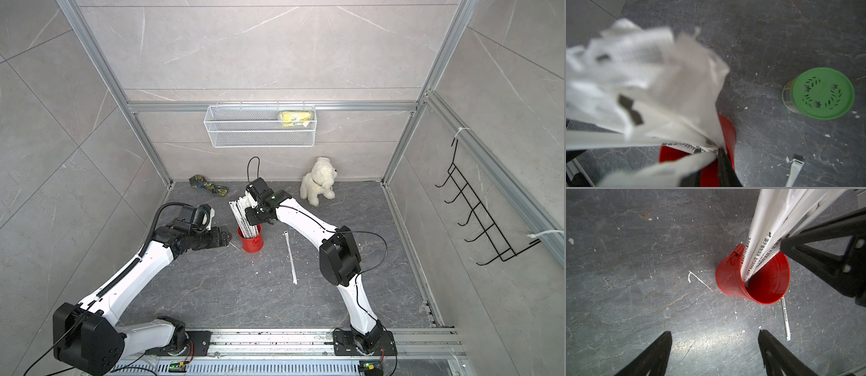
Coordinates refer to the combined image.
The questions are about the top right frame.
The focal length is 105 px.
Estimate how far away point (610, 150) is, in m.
0.301
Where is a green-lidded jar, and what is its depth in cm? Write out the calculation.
Pixel: (822, 93)
Edge pixels: (814, 118), (822, 67)
Size in the image = sqrt((822 - 814)^2 + (118 - 67)^2) = 52 px
Physical size: about 6.8 cm
Depth = focal length * physical size / size in the image = 105 * 6.8 / 52 = 13.7 cm
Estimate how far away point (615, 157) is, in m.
0.294
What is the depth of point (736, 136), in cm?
21.2
